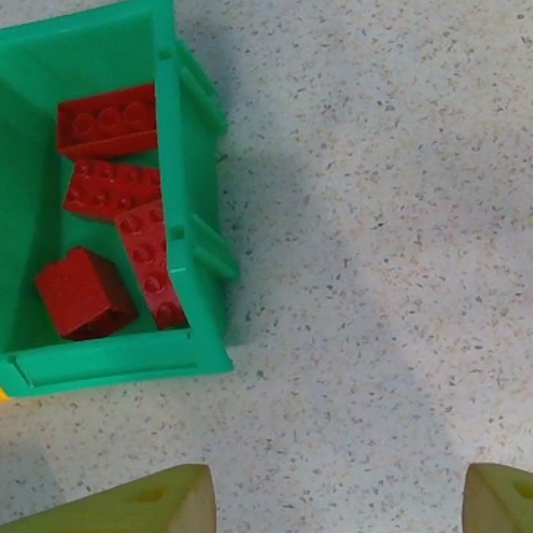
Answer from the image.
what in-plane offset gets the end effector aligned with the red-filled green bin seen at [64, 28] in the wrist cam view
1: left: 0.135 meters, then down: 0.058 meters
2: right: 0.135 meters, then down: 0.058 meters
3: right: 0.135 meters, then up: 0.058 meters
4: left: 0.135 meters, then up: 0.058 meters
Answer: 4
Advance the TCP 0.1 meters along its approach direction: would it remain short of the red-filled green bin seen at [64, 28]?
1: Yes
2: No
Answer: 1
